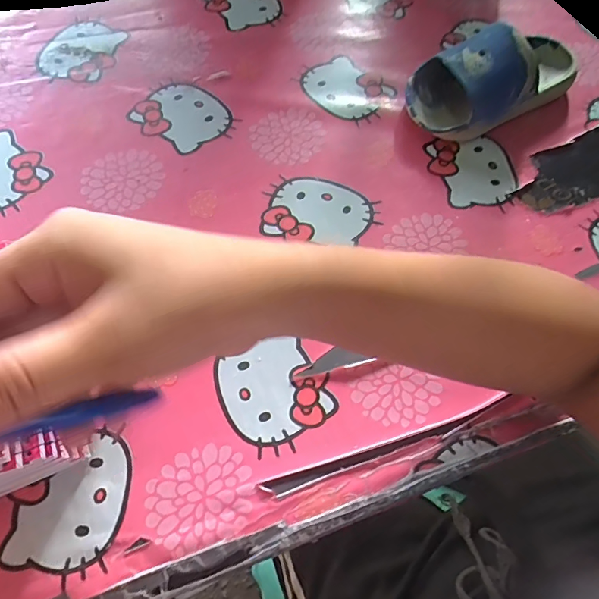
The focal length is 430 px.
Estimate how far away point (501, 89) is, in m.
0.354
